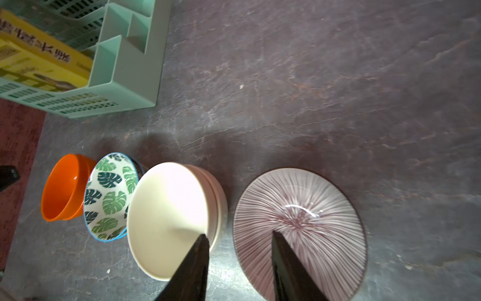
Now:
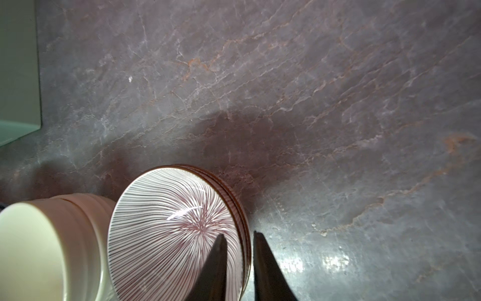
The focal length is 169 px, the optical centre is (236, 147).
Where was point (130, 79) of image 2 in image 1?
[241, 86]
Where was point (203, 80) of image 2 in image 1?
[310, 103]
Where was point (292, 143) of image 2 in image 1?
[389, 177]
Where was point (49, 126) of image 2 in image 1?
[162, 106]
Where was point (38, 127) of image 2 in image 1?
[153, 105]
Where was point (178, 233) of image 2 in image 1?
[274, 222]
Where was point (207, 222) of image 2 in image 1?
[304, 222]
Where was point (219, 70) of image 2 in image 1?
[327, 98]
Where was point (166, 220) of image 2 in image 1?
[268, 208]
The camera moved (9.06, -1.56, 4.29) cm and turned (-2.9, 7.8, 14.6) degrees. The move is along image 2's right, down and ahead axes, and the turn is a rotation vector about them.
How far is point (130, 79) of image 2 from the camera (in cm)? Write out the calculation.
In image 1: (241, 86)
Lens distortion: small
Without the rotation = (241, 86) rotated by (2.9, -7.8, -14.6) degrees = (201, 79)
Disparity in x = 201 - 130 = 71 px
Pixels from centre = 201 - 236 = -35 px
Depth = (focal length * move right - pixels from centre * move ahead) / disparity = (169 * 9.06 - (-35) * 4.29) / 71 = (1531.14 - (-150.15)) / 71 = 1681.29 / 71 = 23.7 cm
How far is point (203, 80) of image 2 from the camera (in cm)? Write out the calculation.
In image 1: (310, 103)
Lens distortion: small
Without the rotation = (310, 103) rotated by (2.9, -7.8, -14.6) degrees = (271, 82)
Disparity in x = 271 - 203 = 68 px
Pixels from centre = 271 - 236 = 35 px
Depth = (focal length * move right - pixels from centre * move ahead) / disparity = (169 * 9.06 - 35 * 4.29) / 68 = (1531.14 - 150.15) / 68 = 1380.99 / 68 = 20.3 cm
